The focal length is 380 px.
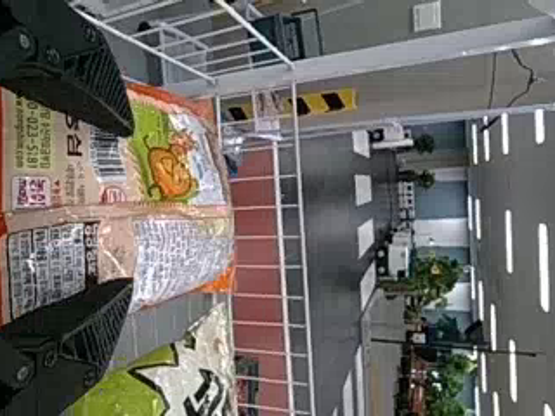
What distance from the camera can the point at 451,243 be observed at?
920.8 centimetres

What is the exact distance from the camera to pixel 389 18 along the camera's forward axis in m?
1.82

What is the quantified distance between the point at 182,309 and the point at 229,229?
0.08 m

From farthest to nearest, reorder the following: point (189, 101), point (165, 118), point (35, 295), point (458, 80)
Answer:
point (458, 80)
point (189, 101)
point (165, 118)
point (35, 295)

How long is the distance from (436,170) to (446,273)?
2.58 meters

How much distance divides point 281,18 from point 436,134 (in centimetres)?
871.2

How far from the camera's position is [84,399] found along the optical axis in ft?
0.67

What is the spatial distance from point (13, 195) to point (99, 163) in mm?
37

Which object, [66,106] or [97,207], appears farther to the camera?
[97,207]

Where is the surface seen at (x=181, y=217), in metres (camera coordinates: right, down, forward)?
(-0.058, 0.006, 0.228)

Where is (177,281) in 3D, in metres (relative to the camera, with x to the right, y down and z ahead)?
(-0.061, 0.045, 0.229)

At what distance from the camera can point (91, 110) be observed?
0.16 metres

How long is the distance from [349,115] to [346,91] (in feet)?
0.60

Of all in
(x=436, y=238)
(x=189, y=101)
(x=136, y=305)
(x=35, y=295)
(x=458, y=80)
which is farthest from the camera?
(x=436, y=238)

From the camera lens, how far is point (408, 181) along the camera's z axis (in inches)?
376.61

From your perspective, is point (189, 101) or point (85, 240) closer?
point (85, 240)

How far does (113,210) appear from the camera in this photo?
0.18 metres

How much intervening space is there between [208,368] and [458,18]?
6.406 ft

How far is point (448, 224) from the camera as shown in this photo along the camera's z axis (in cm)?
924.7

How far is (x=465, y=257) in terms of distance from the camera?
358.69 inches

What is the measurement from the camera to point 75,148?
15.8 centimetres

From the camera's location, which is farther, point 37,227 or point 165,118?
point 165,118

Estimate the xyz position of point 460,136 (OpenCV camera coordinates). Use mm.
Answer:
(4404, -1736, 9055)
